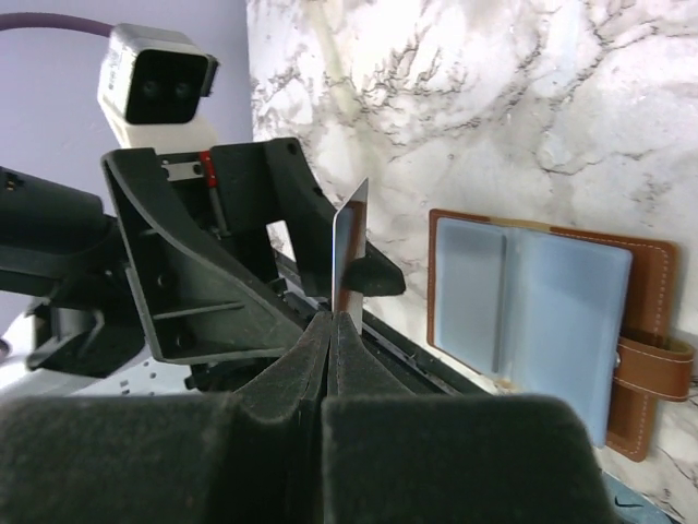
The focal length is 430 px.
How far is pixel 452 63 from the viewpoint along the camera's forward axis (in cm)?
27.1

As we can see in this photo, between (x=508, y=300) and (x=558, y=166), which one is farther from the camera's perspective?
(x=508, y=300)

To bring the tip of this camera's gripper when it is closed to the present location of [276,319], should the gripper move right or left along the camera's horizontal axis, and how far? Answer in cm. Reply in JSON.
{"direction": "left", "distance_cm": 2.4}

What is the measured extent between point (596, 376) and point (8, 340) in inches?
15.20

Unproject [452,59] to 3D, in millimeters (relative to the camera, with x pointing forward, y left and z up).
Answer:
(270, -64, 130)

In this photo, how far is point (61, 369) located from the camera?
303mm

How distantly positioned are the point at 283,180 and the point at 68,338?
0.188m

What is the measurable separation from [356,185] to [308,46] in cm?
16.7

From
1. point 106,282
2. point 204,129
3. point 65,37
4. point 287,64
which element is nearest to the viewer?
point 204,129

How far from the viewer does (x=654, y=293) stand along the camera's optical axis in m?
0.179

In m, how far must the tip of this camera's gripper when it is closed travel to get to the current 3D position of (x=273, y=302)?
0.036

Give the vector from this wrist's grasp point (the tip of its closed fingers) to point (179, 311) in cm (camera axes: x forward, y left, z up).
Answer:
(4.5, 7.3, -0.2)

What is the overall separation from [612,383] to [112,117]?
11.14 inches

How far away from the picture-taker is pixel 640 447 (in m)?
0.195

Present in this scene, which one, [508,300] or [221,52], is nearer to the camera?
[508,300]

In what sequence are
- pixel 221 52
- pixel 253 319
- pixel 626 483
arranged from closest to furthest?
1. pixel 253 319
2. pixel 626 483
3. pixel 221 52

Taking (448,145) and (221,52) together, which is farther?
(221,52)

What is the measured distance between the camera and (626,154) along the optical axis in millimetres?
187

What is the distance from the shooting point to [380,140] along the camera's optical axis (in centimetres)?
35.2

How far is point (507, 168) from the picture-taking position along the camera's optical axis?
245 mm

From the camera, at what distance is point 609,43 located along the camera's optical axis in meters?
0.187

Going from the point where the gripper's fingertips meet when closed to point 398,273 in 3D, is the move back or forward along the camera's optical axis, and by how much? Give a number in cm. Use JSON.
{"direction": "forward", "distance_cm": 7.8}

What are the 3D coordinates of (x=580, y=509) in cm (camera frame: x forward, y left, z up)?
(2.8, -1.5, -1.6)

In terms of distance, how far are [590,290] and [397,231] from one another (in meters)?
0.177

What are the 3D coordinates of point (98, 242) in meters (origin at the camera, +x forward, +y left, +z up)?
(0.258, 0.154, 0.013)

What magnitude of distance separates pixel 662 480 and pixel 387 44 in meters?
0.319

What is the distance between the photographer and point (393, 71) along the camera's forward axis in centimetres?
32.5
